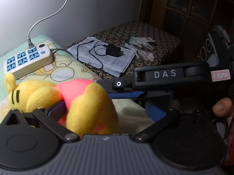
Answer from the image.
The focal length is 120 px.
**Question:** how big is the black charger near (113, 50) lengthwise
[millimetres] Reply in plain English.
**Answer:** About 79 mm, I think.

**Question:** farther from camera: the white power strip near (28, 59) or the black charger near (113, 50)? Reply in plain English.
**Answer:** The black charger is the farther one.

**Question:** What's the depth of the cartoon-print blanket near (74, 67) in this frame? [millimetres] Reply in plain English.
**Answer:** 328 mm, roughly.

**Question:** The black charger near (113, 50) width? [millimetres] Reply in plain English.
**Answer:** Probably around 52 mm.

